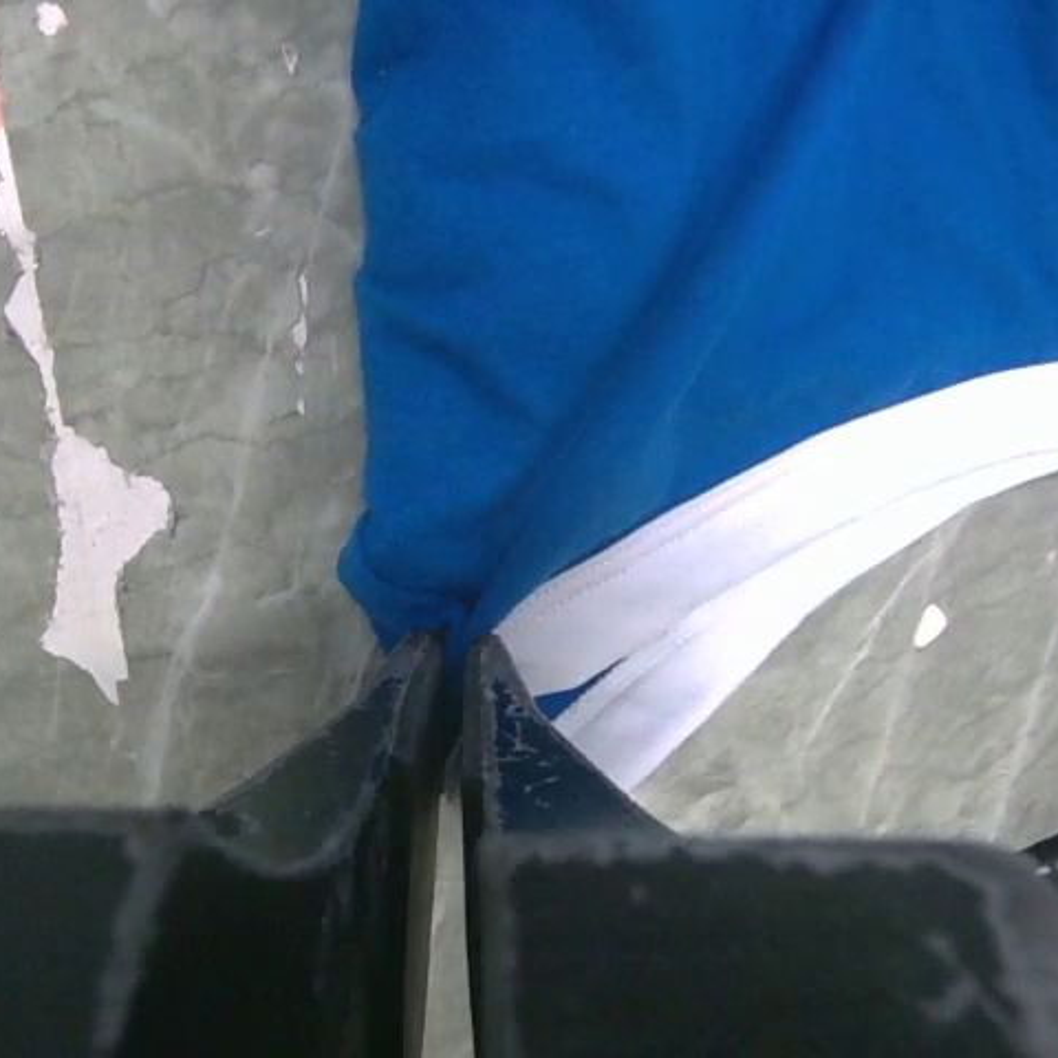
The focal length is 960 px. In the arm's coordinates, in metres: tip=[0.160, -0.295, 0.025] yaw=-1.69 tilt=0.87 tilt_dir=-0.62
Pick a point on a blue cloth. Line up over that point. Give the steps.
Blue cloth: pixel (748, 214)
Where the gripper would land: (423, 628)
Offset right in the image ≈ 0.051 m
Offset up in the image ≈ 0.069 m
Image right, in the arm's axes = (cos(yaw), sin(yaw)) = (cos(-1.69), sin(-1.69)) = (-0.119, -0.993)
Image up, in the arm's axes = (-sin(yaw), cos(yaw)) = (0.993, -0.119)
Move = offset right × image right + offset up × image up = 0.051 × (-0.119, -0.993) + 0.069 × (0.993, -0.119) = (0.062, -0.059) m
Goal = tip + move = (0.160, -0.295) + (0.062, -0.059) = (0.222, -0.354) m
Length of the move = √(0.062² + (-0.059)²) = 0.086 m
Lined up before the move (within 0.02 m)? 0.086 ≥ 0.02, so no
